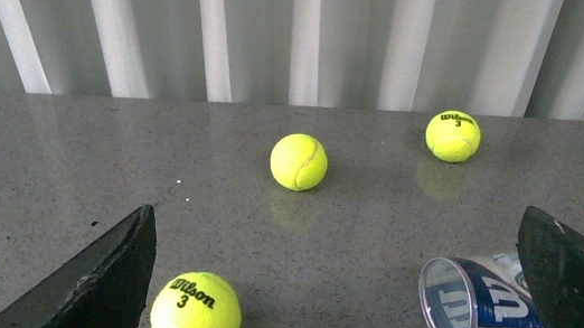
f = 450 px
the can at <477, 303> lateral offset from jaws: 122 millimetres right
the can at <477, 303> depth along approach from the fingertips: 132 millimetres
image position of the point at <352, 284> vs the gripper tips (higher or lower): lower
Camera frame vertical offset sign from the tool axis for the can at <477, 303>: down
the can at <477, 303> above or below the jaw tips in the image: below
